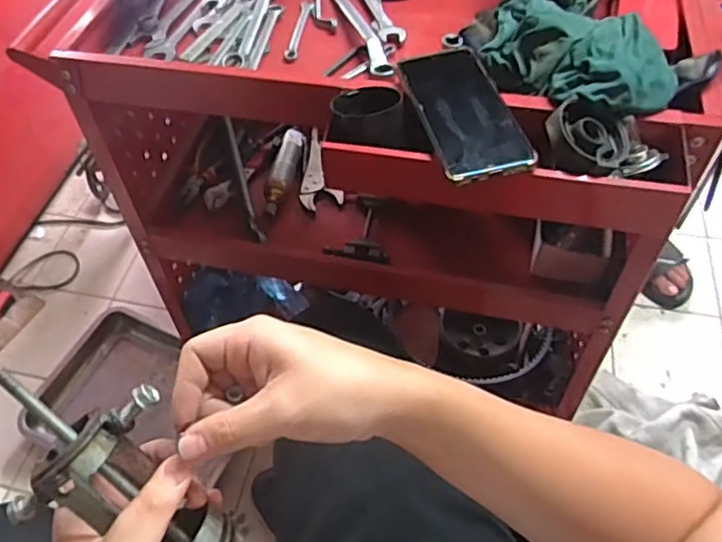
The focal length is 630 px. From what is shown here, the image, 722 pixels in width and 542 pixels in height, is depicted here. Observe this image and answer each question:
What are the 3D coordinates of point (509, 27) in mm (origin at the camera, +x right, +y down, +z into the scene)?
(139, -236, 598)

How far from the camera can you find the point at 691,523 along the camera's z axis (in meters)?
0.379

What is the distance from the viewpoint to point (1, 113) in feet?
4.435

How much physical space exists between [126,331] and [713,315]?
1110 mm

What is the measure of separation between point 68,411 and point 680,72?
1107 millimetres

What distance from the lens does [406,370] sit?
348 millimetres

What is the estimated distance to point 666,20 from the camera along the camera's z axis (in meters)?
0.639

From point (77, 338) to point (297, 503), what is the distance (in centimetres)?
80.9

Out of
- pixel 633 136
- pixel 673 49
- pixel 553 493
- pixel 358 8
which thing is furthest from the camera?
pixel 358 8

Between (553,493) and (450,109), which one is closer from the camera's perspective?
(553,493)

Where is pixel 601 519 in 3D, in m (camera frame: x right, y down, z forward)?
(0.133, 0.138, 0.378)

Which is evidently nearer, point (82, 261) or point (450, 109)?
point (450, 109)

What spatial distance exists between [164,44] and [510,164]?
45.3cm

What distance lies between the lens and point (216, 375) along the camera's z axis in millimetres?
350

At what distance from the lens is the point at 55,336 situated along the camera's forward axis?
1.211 meters

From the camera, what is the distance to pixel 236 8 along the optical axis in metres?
0.746

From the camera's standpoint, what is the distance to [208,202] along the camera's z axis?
953 mm

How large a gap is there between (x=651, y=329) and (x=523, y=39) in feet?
2.623

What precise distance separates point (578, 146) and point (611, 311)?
1.069 feet

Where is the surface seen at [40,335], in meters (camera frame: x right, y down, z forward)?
(-0.648, 0.125, 1.217)

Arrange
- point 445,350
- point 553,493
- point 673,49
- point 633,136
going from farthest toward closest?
point 445,350 → point 673,49 → point 633,136 → point 553,493

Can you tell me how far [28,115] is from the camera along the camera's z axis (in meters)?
1.374
